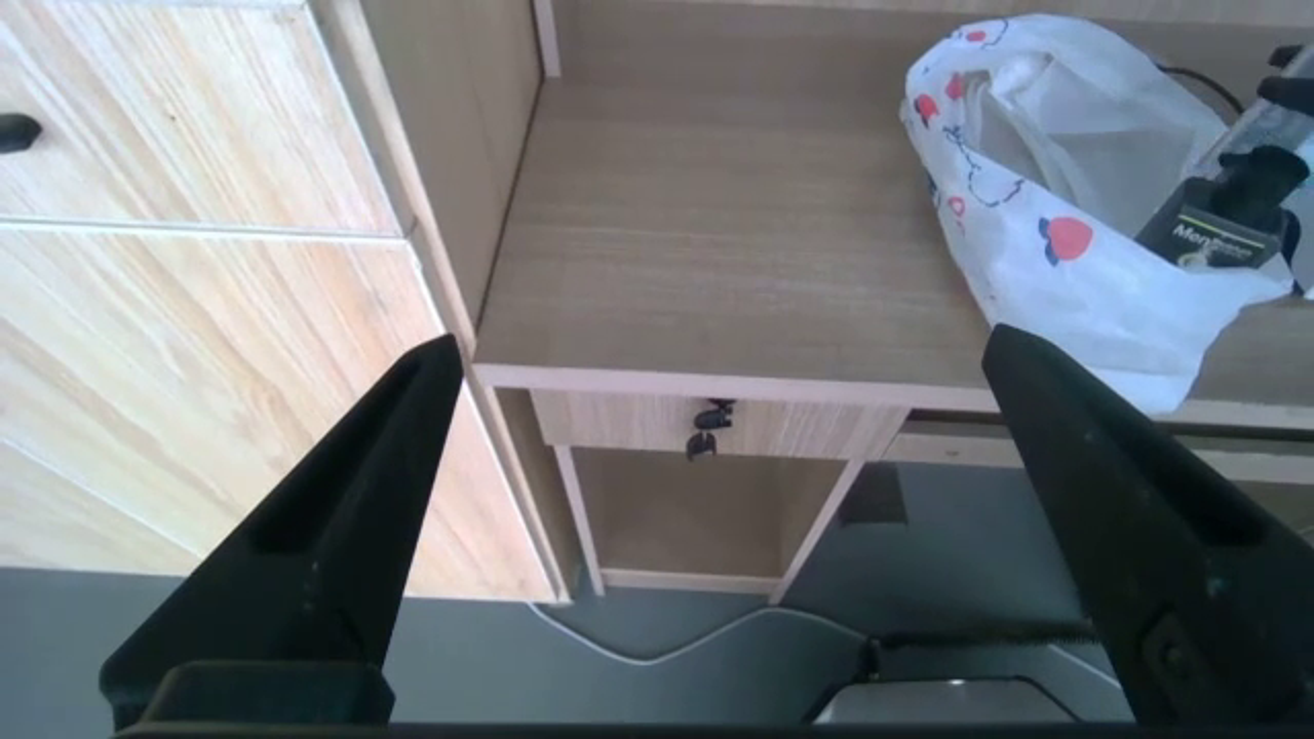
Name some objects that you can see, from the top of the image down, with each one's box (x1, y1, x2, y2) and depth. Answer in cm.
light wood cabinet: [0, 0, 577, 601], 35.9 cm
light wood cabinet: [476, 0, 1314, 599], 49.4 cm
black bottle: [1137, 146, 1310, 267], 40.7 cm

